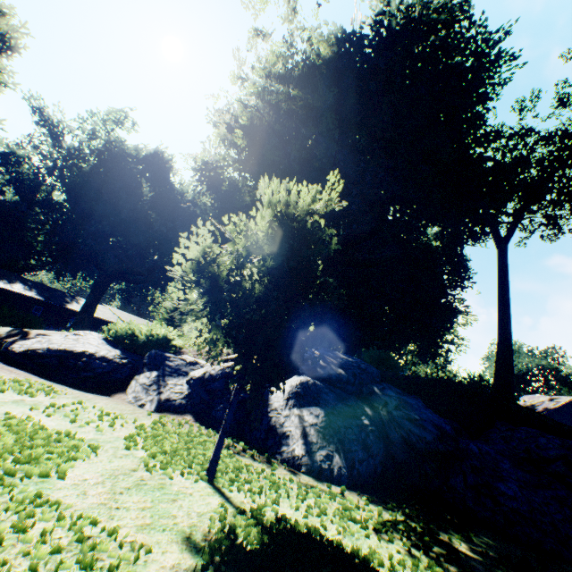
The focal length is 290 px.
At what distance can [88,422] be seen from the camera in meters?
5.04

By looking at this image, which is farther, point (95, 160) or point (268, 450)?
point (95, 160)

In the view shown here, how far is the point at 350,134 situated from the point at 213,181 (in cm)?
1629

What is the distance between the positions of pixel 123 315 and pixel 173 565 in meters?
68.4

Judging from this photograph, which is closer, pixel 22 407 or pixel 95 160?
pixel 22 407

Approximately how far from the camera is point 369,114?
19.5 metres

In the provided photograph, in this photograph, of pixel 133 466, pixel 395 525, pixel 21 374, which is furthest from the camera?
pixel 21 374

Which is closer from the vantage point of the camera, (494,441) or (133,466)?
(133,466)

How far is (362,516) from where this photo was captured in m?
4.48

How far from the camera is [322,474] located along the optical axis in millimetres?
5703

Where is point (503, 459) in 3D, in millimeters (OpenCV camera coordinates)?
(5154, 4117, 6773)

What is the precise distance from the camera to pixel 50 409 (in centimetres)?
527

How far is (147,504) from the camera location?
124 inches

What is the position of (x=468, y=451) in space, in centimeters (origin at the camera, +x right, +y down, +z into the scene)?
(430, 390, 672)

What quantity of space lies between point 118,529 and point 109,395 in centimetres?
598

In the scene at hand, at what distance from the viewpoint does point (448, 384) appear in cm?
941

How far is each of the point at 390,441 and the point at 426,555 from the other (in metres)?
3.18

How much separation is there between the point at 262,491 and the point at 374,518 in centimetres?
188

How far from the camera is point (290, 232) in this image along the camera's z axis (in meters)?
4.23

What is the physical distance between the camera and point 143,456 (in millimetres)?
4277

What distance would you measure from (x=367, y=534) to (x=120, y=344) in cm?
941

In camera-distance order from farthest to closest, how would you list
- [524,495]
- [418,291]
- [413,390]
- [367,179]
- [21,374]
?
[418,291], [367,179], [413,390], [21,374], [524,495]

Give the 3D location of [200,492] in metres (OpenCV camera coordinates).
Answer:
(-1.12, 2.71, 3.74)
